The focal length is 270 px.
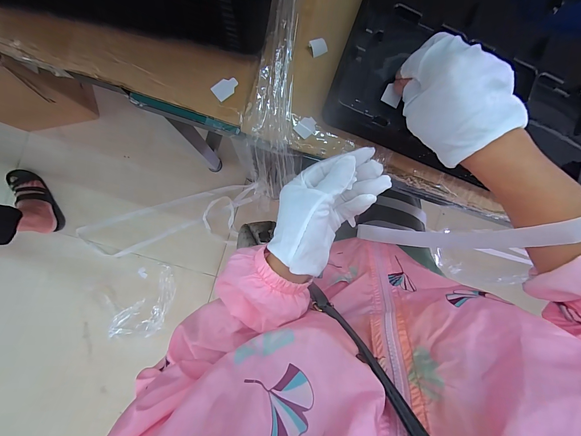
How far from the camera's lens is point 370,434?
0.499ft

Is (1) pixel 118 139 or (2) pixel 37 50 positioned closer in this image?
(2) pixel 37 50

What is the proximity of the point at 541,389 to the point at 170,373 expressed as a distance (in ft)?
0.841

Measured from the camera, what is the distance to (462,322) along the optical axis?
0.212 metres

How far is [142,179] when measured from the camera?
40.40 inches

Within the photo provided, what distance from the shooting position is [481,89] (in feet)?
0.641

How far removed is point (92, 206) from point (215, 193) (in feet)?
1.606

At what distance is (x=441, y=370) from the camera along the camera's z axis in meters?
0.188

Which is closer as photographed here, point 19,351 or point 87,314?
point 87,314

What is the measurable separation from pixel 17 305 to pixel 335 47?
149.1cm

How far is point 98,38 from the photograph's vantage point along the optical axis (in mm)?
278

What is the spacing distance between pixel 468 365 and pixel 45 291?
4.967 ft

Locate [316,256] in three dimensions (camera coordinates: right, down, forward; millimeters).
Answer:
(24, 35, 245)

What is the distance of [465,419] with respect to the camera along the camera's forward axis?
0.162 meters

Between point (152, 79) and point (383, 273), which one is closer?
point (152, 79)

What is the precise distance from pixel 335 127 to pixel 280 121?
0.200ft

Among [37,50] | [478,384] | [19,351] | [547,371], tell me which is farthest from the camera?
[19,351]

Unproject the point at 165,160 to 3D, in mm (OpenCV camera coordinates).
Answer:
(-482, -221, 1027)

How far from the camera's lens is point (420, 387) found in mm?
192

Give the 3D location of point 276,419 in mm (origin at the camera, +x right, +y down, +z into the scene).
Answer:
(-8, 121, 160)

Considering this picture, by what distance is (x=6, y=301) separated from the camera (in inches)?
40.87

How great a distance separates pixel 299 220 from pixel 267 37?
20.0 cm

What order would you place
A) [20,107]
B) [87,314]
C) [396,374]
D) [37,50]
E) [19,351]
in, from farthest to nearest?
[19,351] → [87,314] → [20,107] → [37,50] → [396,374]
